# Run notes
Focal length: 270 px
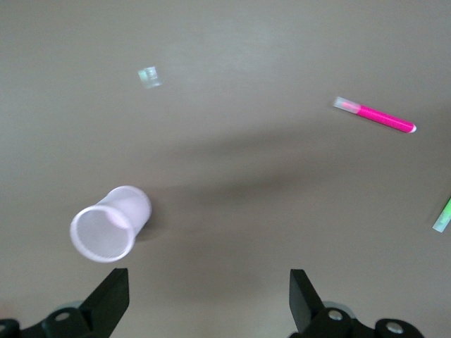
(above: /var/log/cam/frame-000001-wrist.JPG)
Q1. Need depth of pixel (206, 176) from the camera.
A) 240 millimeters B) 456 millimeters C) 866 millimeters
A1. B) 456 millimeters

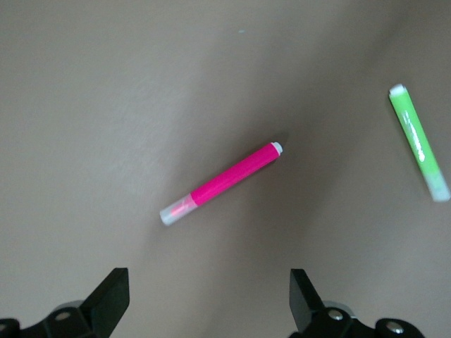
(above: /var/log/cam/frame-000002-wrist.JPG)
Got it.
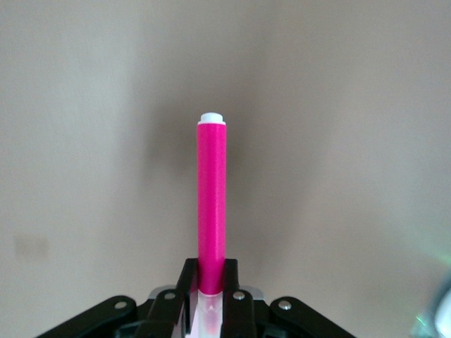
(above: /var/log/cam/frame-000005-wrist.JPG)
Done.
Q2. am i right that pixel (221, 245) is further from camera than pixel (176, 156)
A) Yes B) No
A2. B) No

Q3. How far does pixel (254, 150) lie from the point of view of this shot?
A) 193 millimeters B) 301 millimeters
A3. B) 301 millimeters

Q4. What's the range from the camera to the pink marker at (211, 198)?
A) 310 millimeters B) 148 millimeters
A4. B) 148 millimeters

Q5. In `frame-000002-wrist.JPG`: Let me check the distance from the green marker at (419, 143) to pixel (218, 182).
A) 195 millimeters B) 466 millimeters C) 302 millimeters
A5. A) 195 millimeters

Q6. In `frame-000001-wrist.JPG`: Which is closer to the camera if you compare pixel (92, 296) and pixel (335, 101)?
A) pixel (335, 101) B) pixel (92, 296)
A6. B) pixel (92, 296)

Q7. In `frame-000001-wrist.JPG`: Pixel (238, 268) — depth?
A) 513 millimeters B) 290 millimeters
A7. A) 513 millimeters

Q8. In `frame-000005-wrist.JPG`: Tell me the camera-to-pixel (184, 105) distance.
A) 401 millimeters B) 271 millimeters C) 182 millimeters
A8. B) 271 millimeters

